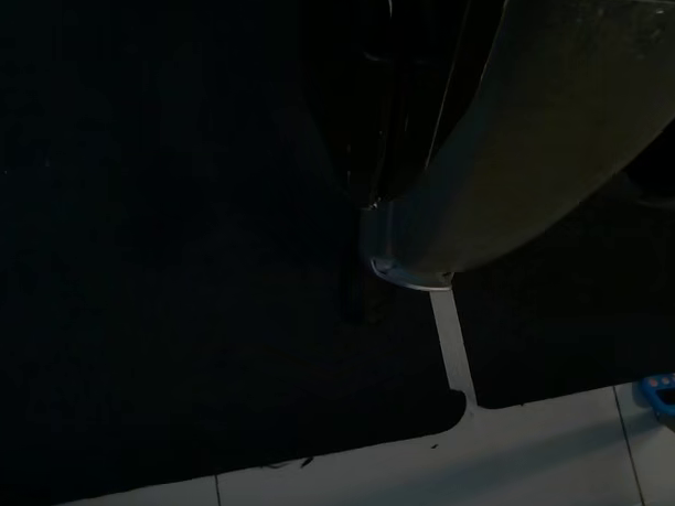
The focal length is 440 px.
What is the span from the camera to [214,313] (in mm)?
561

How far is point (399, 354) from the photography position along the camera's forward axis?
60.4cm

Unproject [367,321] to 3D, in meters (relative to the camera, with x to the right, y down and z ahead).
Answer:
(0.042, 0.094, 0.597)

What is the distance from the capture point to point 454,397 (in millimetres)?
615

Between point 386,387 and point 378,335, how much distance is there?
0.237 ft

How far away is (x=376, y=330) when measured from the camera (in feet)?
1.961

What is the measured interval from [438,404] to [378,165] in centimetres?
59.1

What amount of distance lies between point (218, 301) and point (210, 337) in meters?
0.048

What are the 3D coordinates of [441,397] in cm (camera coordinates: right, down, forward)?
(14.8, 20.5, 61.5)

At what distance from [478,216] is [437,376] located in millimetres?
521

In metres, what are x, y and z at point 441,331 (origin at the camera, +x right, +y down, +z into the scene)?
(0.140, 0.105, 0.584)

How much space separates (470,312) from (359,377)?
17.5cm

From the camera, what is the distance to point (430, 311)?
628 millimetres

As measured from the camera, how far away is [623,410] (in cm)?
63.2

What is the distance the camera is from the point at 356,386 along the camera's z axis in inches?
23.16

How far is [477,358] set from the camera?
0.594m

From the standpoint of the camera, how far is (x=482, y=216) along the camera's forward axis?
0.462 feet

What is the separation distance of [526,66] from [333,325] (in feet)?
1.743
